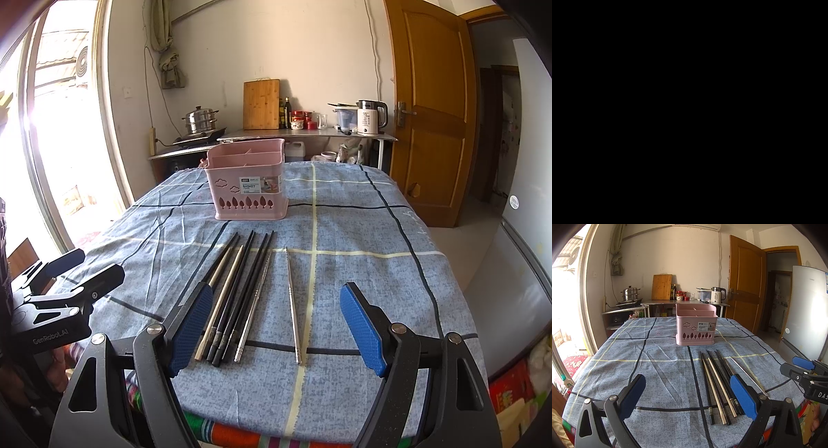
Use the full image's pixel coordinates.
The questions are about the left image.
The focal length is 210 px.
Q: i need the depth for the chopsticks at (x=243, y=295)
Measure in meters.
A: ~0.26 m
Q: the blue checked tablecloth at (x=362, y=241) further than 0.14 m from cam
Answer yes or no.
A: Yes
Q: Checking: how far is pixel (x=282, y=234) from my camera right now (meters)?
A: ~0.37 m
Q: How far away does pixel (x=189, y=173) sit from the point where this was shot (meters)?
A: ~0.74 m
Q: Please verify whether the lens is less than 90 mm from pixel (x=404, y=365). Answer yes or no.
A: Yes
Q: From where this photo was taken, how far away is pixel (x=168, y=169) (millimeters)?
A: ~1630 mm
